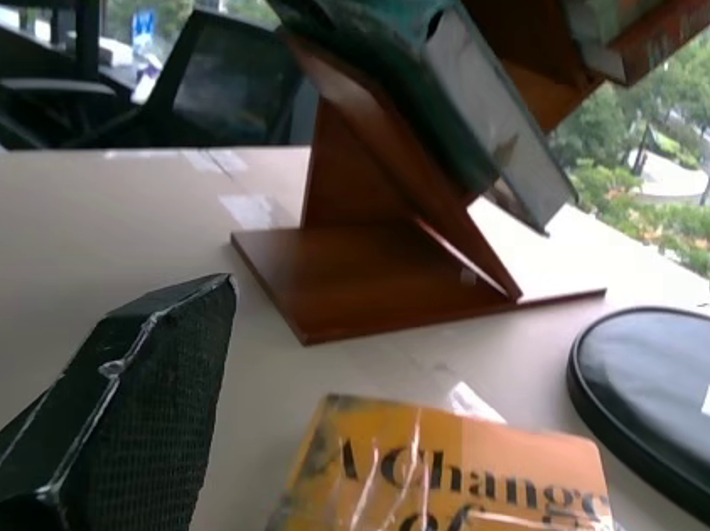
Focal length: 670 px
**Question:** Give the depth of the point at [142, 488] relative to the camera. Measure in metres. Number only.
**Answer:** 0.07

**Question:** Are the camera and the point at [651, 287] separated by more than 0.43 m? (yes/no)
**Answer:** Yes

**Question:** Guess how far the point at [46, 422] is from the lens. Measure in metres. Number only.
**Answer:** 0.07

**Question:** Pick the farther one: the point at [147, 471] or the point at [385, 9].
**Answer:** point at [385, 9]

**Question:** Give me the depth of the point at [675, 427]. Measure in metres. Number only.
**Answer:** 0.34

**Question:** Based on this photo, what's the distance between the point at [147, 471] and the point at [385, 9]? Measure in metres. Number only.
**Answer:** 0.27

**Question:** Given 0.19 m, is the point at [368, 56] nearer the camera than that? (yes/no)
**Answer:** No

